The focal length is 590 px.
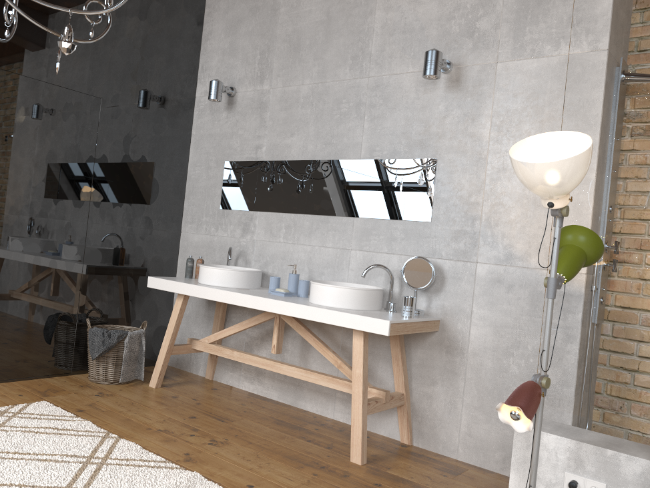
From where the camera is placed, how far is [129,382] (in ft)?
13.8

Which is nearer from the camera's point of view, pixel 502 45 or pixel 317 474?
pixel 317 474

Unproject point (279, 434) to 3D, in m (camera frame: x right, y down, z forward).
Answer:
(-0.26, 1.10, 3.41)

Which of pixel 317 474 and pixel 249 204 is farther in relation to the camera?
pixel 249 204

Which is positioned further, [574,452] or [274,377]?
[274,377]

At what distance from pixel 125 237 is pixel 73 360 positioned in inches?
37.7

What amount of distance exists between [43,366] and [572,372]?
340cm

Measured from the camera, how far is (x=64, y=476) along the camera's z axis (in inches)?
99.5

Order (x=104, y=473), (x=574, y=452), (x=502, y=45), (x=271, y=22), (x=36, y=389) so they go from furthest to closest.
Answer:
1. (x=271, y=22)
2. (x=36, y=389)
3. (x=502, y=45)
4. (x=104, y=473)
5. (x=574, y=452)

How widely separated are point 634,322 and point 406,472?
1.39 m

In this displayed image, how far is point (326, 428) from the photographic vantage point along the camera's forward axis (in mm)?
3628

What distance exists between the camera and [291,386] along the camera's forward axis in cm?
407

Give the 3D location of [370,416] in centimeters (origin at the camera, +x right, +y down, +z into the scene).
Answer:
(28, 106, 367)

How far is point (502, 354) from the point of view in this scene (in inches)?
126

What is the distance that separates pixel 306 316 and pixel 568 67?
70.9 inches

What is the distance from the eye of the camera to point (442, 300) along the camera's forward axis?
342 cm

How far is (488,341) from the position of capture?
3.24 meters

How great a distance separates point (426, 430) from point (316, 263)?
1.28 meters

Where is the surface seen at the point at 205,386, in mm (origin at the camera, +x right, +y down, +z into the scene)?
(-872, 1039, 4312)

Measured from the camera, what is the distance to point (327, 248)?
396cm

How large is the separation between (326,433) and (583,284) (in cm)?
182

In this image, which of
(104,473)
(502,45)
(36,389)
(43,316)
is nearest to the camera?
(104,473)

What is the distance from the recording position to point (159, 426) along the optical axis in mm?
3328
